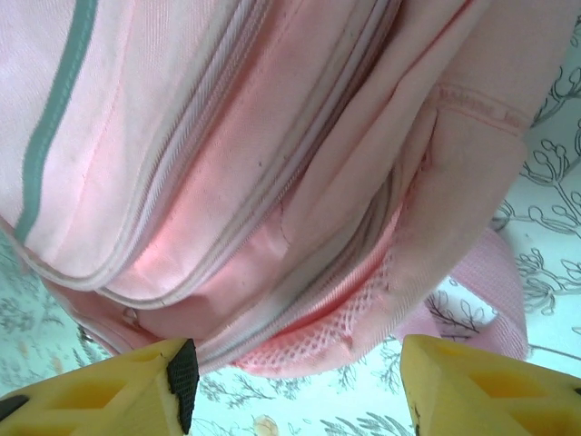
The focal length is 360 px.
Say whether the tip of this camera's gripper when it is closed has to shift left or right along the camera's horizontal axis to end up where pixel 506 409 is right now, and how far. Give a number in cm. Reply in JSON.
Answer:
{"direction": "right", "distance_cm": 3.4}

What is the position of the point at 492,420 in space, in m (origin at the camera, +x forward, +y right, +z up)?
(0.054, 0.031, -0.031)

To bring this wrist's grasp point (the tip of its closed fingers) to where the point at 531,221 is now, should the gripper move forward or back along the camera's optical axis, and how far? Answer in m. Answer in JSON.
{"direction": "forward", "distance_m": 0.043}

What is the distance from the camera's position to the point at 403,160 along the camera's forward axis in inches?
4.13

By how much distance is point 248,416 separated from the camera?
0.718ft

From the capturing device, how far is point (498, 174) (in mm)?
104

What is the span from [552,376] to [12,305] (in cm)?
43.0

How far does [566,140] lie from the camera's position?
127mm

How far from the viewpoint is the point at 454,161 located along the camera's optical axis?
104 mm

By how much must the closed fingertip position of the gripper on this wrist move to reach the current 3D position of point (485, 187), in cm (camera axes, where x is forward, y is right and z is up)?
(1.0, 5.5, 4.4)

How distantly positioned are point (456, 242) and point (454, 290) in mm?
58

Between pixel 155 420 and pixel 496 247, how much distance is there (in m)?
0.13

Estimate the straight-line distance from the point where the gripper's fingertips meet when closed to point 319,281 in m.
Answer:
0.02

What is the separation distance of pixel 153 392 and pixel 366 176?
0.07 metres

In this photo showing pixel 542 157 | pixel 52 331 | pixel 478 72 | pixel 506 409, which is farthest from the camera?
pixel 52 331

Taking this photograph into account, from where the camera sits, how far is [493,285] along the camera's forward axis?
136 millimetres

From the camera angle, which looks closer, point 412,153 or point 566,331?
point 412,153

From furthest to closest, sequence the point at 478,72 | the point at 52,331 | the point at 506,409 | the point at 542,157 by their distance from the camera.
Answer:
the point at 52,331 > the point at 542,157 > the point at 478,72 > the point at 506,409

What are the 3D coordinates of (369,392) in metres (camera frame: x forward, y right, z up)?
(0.178, 0.038, -0.088)

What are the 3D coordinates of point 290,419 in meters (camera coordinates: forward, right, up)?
(0.204, -0.001, -0.117)

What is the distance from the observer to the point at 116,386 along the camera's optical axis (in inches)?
2.75

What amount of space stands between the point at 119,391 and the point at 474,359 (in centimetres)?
7.2

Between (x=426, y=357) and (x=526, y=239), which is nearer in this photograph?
(x=426, y=357)

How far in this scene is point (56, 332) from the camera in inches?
12.25

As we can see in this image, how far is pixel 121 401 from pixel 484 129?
0.368 ft

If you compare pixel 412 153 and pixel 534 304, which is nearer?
pixel 412 153

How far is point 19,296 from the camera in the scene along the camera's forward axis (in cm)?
33.4
